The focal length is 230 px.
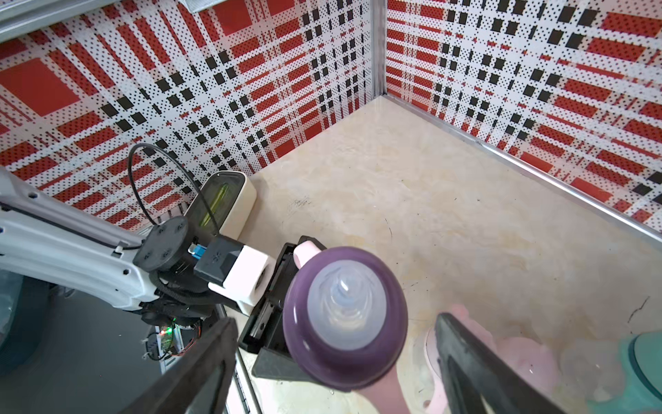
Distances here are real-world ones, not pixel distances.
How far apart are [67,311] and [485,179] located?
3.327ft

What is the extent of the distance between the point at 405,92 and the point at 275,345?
82.0cm

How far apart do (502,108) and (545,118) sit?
0.093 metres

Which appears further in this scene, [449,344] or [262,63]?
[262,63]

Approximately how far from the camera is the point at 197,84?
53.0cm

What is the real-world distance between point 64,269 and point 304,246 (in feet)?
0.869

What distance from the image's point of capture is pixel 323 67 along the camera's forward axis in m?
0.700

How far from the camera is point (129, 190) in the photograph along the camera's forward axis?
567mm

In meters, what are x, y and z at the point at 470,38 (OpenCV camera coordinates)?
(0.326, -0.366, 0.550)

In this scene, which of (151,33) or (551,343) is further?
(151,33)

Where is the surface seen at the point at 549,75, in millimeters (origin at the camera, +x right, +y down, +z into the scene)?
(442, -244, 472)

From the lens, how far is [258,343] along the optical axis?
212mm

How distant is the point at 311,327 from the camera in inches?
4.55

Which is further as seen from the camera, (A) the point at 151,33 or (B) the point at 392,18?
(B) the point at 392,18

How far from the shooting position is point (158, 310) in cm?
33.7

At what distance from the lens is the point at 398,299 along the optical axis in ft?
0.400

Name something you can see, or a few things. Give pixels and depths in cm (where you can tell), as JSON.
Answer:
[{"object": "purple nipple collar", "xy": [344, 311]}, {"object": "white digital clock", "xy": [222, 200], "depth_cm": 55.3}]

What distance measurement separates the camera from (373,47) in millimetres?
757
